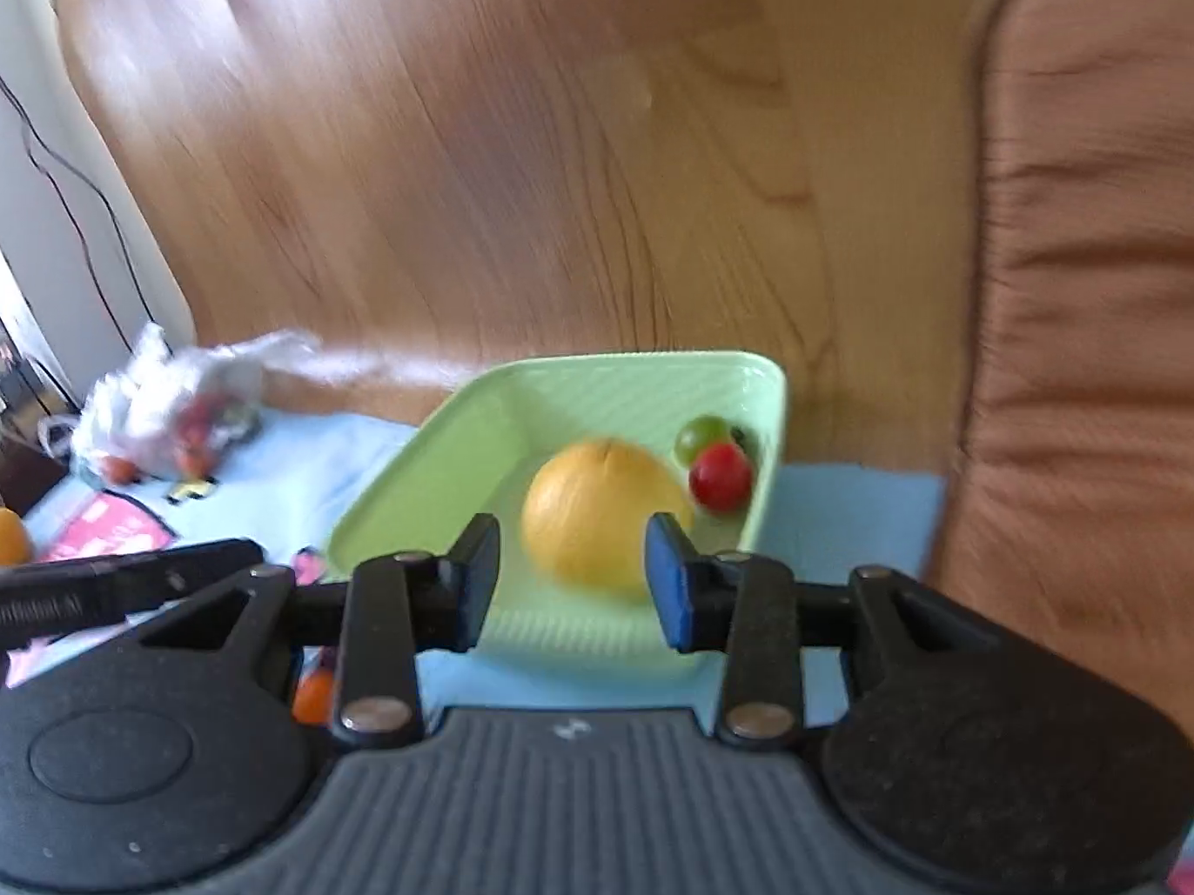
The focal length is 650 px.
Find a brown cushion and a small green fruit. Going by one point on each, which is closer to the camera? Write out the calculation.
Brown cushion: at (1123, 340), depth ≈ 18.9 cm
Small green fruit: at (701, 433), depth ≈ 28.9 cm
Depths: 18.9 < 28.9
Closer: brown cushion
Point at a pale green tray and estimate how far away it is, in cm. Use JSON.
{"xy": [445, 444], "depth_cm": 31.4}
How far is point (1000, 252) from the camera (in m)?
0.213
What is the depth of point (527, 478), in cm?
32.9
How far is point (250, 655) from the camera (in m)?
0.063
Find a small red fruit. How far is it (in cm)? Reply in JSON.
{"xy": [721, 477], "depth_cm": 26.5}
